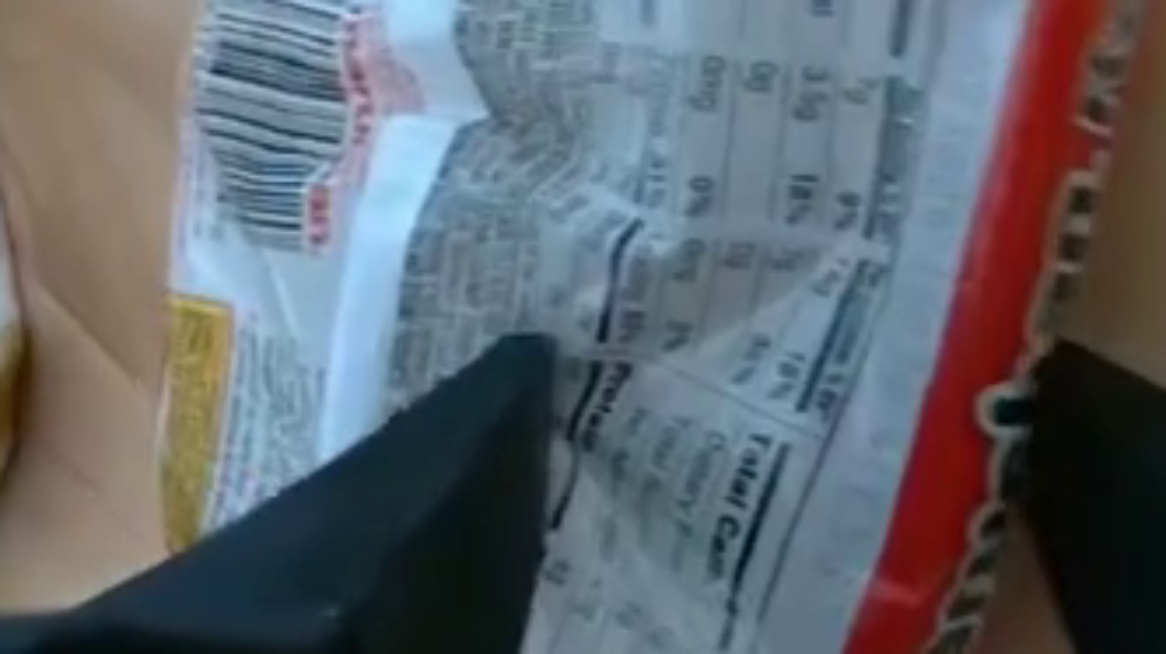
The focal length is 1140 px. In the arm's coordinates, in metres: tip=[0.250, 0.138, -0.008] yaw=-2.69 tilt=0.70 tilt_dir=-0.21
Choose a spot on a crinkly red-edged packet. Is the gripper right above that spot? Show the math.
Crinkly red-edged packet: at (698, 145)
Spot straight below the gripper: (799, 373)
Gap right in the picture ≈ 0.002 m
Gap up in the picture ≈ 0.021 m
Picture right, in the arm's axes = (cos(yaw), sin(yaw)) = (cos(-2.69), sin(-2.69)) = (-0.900, -0.436)
Picture up, in the arm's axes = (-sin(yaw), cos(yaw)) = (0.436, -0.900)
Move = gap right × picture right + gap up × picture up = 0.002 × (-0.900, -0.436) + 0.021 × (0.436, -0.900) = (0.007, -0.020) m
Goal = tip + move = (0.250, 0.138) + (0.007, -0.020) = (0.257, 0.118) m
Length of the move = √(0.007² + (-0.020)²) = 0.021 m
Lined up (within 0.02 m)? 0.021 ≥ 0.02, so no
